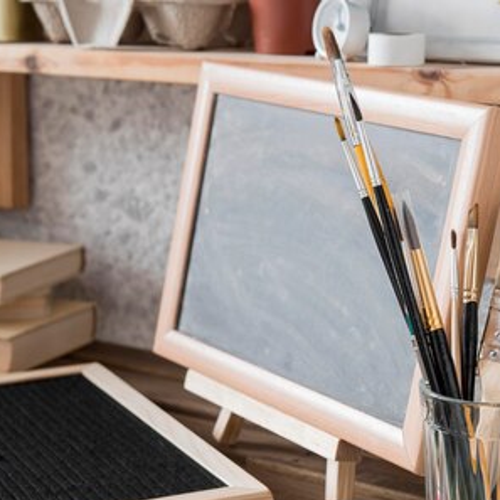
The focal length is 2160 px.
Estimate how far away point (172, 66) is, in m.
1.37
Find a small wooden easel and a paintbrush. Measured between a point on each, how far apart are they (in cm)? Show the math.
Small wooden easel: pixel (283, 428), depth ≈ 128.5 cm
Paintbrush: pixel (388, 256), depth ≈ 112.5 cm
Difference across the image ≈ 11.0 cm
Depth difference = 128.5 - 112.5 = 16.0 cm
Total distance = √(difference across the image² + depth difference²) = √(11.0² + 16.0²) = 19.4 cm
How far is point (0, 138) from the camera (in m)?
1.68
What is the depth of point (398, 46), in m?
1.27
